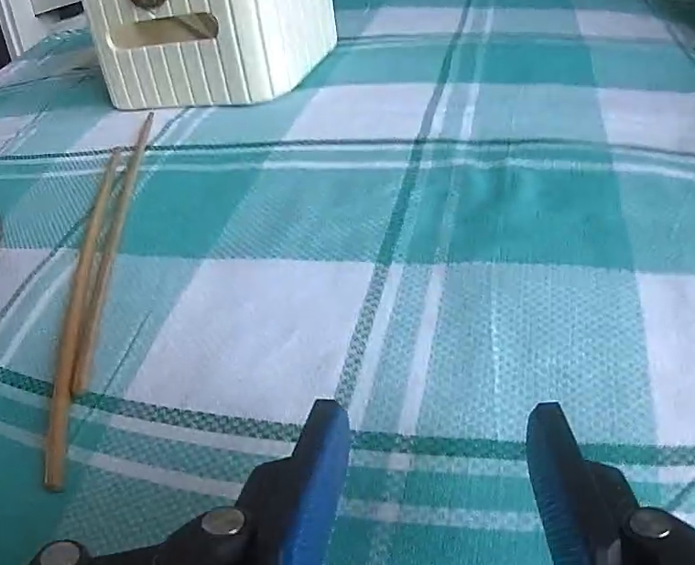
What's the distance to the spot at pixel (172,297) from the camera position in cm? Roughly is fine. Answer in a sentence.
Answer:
Its depth is about 23cm.
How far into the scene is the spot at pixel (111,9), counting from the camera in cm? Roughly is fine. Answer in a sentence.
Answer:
The camera is 33cm from the spot at pixel (111,9).
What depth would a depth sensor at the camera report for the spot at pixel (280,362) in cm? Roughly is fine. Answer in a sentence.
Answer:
It's about 19cm away.
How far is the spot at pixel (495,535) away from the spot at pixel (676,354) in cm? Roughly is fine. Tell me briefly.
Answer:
roughly 9cm
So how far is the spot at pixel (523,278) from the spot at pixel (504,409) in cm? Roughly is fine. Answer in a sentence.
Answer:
That's roughly 6cm.
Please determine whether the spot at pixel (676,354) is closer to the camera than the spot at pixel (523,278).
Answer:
yes
